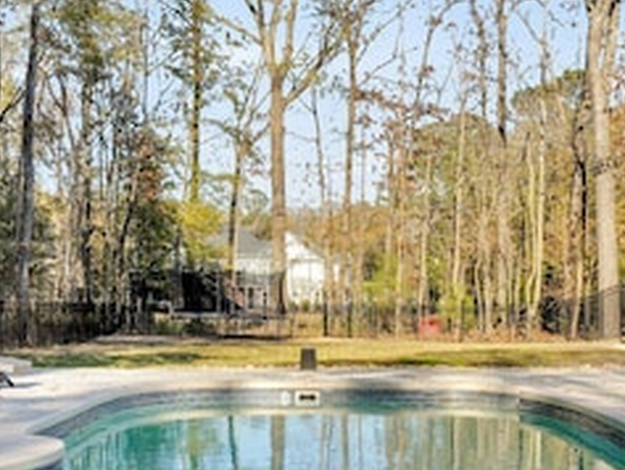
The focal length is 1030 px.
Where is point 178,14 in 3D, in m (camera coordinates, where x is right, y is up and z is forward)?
(-3.44, 5.61, 27.38)

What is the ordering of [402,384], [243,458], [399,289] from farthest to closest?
[399,289]
[402,384]
[243,458]

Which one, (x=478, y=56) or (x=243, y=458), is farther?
(x=478, y=56)

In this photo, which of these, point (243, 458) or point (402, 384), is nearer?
point (243, 458)

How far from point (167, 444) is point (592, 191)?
15.6 metres

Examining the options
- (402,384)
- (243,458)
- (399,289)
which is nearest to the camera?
(243,458)

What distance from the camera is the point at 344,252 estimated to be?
24254 mm

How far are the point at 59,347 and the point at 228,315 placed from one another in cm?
408

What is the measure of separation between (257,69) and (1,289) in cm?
1109

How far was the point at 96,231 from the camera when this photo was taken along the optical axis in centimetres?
2579

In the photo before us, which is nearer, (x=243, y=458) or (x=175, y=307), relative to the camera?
(x=243, y=458)

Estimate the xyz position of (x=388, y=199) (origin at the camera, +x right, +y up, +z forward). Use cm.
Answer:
(179, 79, 2396)

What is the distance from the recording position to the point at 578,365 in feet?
47.4

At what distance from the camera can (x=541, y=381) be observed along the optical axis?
39.1 feet

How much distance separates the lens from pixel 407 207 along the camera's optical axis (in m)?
23.5

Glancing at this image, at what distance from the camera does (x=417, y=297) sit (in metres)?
22.6

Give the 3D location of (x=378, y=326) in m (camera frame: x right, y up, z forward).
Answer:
(1.43, -1.98, 21.92)

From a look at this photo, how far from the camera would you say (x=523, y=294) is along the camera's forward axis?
24.3 meters

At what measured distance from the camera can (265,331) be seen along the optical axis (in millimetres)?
22157

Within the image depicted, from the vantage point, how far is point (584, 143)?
74.2 feet

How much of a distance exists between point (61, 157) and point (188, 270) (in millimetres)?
6281

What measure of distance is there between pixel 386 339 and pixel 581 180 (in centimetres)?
590

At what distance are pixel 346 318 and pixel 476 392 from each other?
10848 millimetres
